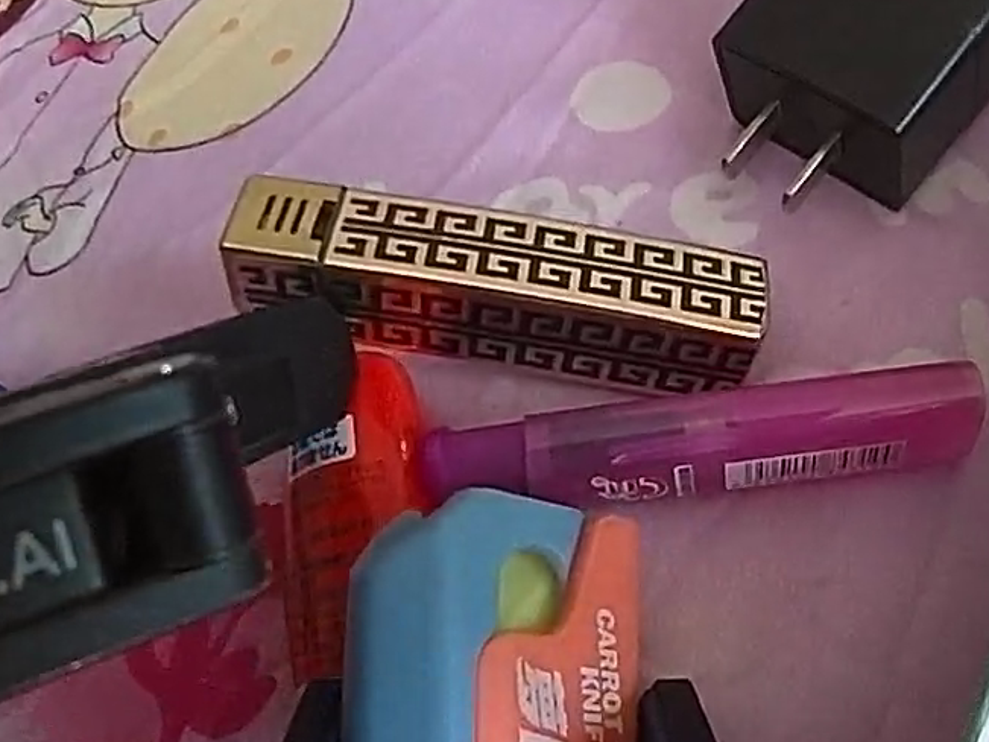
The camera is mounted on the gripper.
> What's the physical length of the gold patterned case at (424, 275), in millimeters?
about 81 millimeters
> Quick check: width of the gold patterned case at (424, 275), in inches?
about 0.9 inches
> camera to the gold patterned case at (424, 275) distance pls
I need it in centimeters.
about 13.2 centimeters
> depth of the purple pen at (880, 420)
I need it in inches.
about 4.7 inches
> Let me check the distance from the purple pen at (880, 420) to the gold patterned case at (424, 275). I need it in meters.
about 0.067 meters
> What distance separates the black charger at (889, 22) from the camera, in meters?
about 0.130 meters
